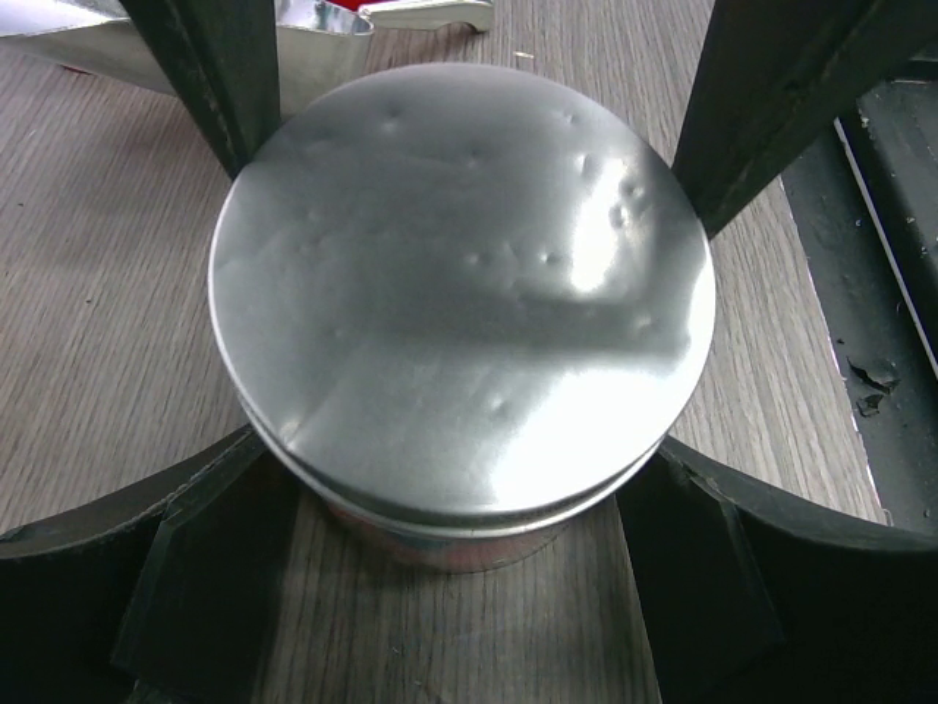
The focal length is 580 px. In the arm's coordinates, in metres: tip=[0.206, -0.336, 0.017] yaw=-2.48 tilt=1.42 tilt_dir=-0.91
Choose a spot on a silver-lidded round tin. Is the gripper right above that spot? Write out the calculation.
Silver-lidded round tin: pixel (462, 279)
Going straight down, the gripper lands at: (457, 425)
Gap right in the picture ≈ 0.001 m
Gap up in the picture ≈ -0.006 m (as if seen from straight overhead; perspective puts the point's pixel above the landing spot)
Picture right, in the arm's axes = (cos(yaw), sin(yaw)) = (cos(-2.48), sin(-2.48)) = (-0.789, -0.614)
Picture up, in the arm's axes = (-sin(yaw), cos(yaw)) = (0.614, -0.789)
Move = gap right * picture right + gap up * picture up = 0.001 * (-0.789, -0.614) + (-0.006) * (0.614, -0.789) = (-0.004, 0.004) m
Goal = tip + move = (0.206, -0.336) + (-0.004, 0.004) = (0.202, -0.332) m
Length of the move = sqrt((-0.004)^2 + 0.004^2) = 0.006 m
Lined up (within 0.02 m)? 0.006 < 0.02, so yes
